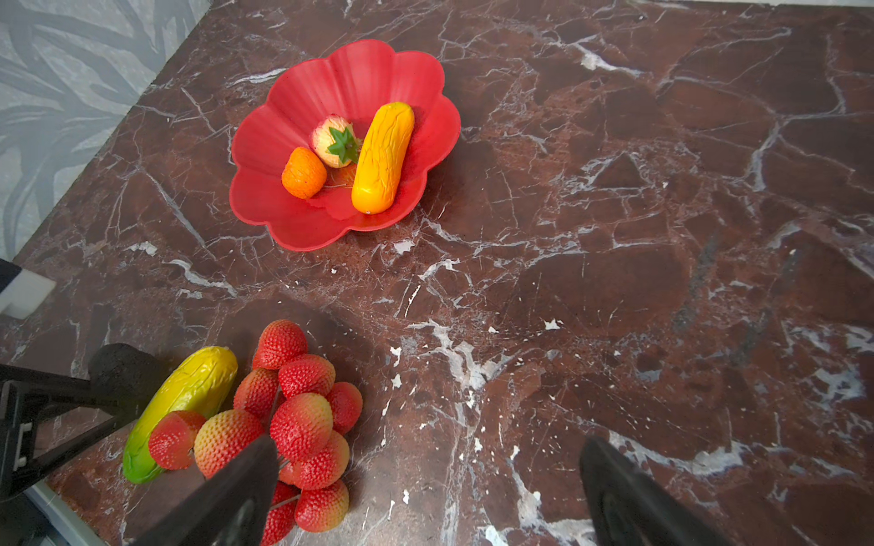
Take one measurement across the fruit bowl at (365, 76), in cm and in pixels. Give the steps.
Real size ~ 24.6 cm
Edge pixels: (231, 184), (453, 104)
Size in pixels = sqrt((453 - 231)**2 + (184 - 104)**2) = 236 px
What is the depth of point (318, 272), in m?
0.329
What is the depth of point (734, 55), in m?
0.318
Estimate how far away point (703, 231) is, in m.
0.266
